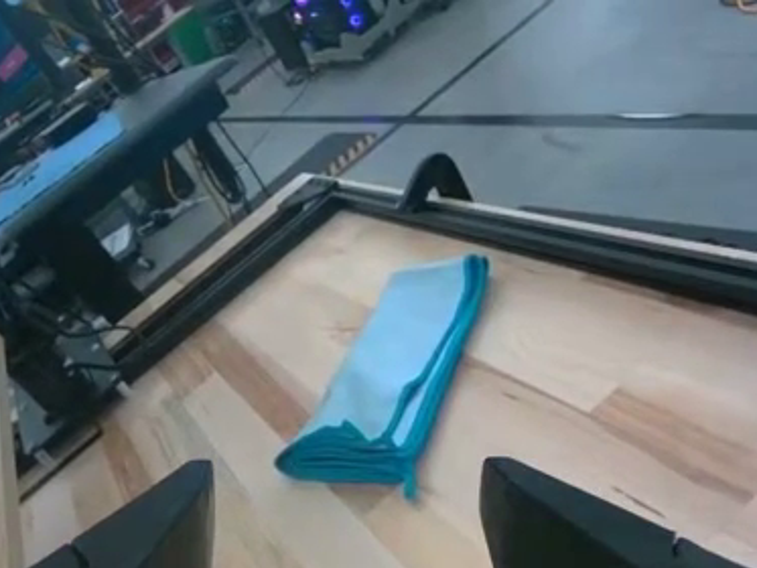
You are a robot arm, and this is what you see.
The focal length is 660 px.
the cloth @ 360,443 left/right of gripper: Right.
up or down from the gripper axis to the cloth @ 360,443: Down.
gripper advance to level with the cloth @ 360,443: 0.271 m.
